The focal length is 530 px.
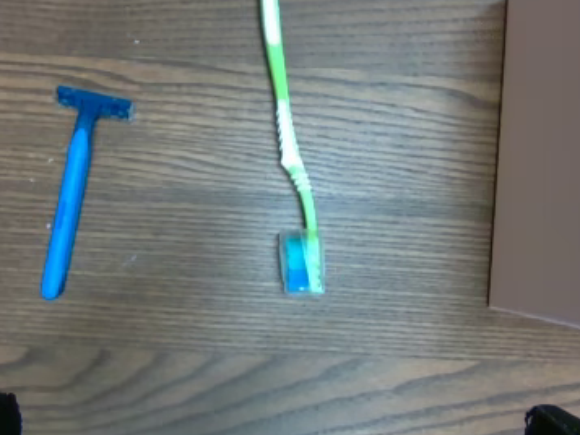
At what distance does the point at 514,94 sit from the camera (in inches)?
11.79

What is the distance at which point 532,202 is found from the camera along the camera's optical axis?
27.1 cm

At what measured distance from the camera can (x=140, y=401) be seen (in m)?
0.280

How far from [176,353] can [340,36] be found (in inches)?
7.91

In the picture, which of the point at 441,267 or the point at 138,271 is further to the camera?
the point at 441,267

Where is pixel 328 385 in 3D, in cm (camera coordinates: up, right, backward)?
(-9.4, 2.2, -29.3)

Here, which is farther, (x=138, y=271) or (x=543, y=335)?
(x=543, y=335)

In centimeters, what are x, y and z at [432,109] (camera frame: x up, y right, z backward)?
(6.2, 8.2, -31.0)

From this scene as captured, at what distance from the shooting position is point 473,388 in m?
0.302

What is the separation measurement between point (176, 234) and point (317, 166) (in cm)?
8.8

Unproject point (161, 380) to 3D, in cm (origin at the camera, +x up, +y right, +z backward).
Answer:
(-8.9, -7.0, -28.2)

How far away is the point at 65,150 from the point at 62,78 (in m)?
0.040

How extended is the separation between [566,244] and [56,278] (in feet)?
0.818

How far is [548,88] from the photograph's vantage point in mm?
267

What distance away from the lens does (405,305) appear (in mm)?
301

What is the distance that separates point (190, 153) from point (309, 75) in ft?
0.264

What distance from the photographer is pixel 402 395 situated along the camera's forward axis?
0.297 meters

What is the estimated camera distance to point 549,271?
250 millimetres

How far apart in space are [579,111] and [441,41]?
3.97 inches

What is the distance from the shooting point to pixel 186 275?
28.8cm

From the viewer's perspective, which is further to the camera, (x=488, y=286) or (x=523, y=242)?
(x=488, y=286)
